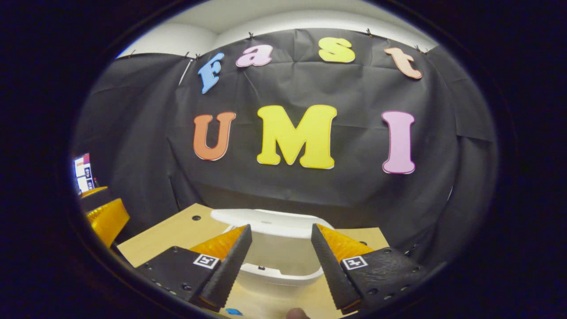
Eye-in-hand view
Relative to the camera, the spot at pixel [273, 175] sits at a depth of 64 centimetres.
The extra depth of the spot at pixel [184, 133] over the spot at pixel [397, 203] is 26 centimetres.
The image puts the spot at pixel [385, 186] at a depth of 49 centimetres.
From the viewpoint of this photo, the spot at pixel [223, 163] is 70 centimetres away.
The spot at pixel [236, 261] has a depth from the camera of 8 centimetres.
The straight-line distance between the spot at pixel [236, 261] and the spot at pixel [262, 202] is 60 centimetres.
